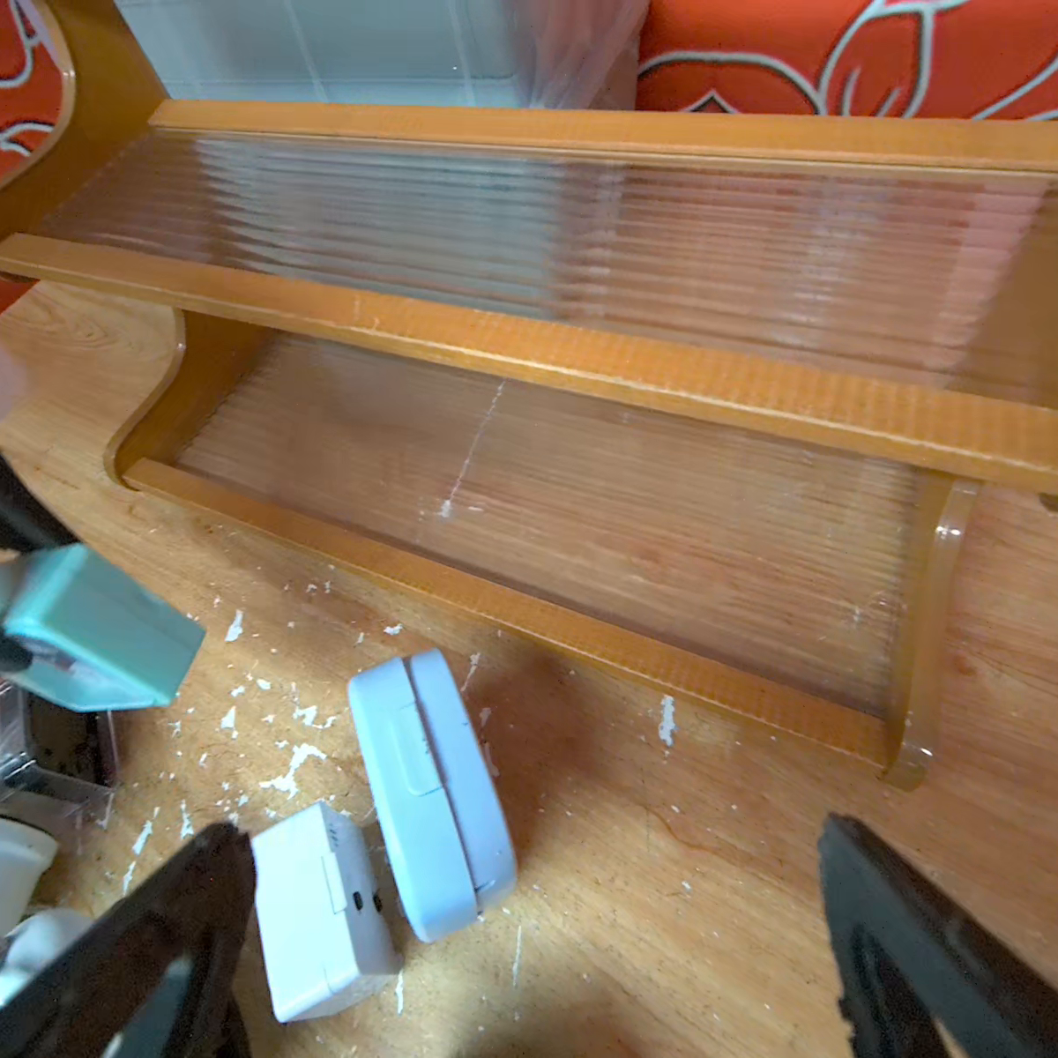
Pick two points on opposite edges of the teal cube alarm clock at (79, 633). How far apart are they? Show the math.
True size: about 5.4 cm
Edge pixels: (38, 693), (123, 572)
Size in the image = sqrt((123 - 38)^2 + (693 - 572)^2) = 148 px
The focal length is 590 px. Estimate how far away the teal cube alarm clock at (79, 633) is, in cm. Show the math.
Depth = focal length * true size / size in the image = 590 * 5.4 / 148 = 21.5 cm
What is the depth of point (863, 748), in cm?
24.3
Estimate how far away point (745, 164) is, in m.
0.241
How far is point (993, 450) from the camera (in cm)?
15.1
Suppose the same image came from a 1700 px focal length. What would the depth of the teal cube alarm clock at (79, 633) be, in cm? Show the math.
Depth = focal length * true size / size in the image = 1700 * 5.4 / 148 = 62.0 cm
